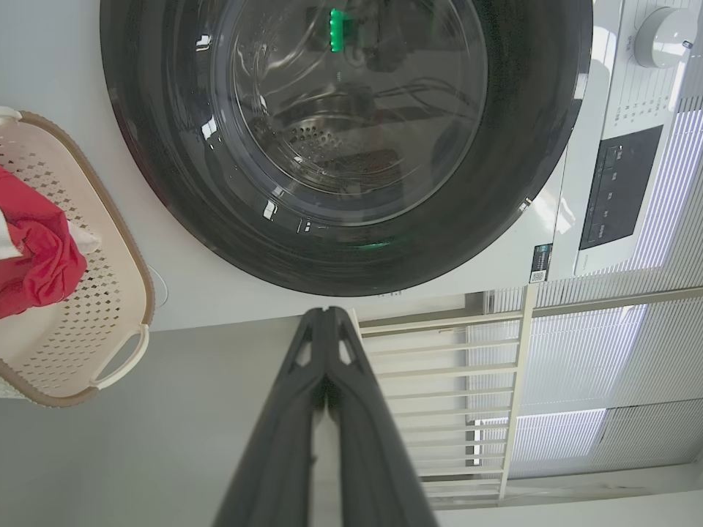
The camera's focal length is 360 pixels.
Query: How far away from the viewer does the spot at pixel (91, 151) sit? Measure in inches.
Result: 16.5 inches
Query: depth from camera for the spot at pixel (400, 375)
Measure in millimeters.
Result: 2003 millimeters
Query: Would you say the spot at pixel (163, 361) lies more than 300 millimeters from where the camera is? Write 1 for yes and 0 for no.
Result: 1
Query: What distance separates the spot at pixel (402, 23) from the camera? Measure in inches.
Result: 14.6 inches
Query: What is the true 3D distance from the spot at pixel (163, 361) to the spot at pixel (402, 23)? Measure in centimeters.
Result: 70.2 centimeters
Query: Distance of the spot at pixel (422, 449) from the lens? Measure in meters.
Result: 2.472 meters
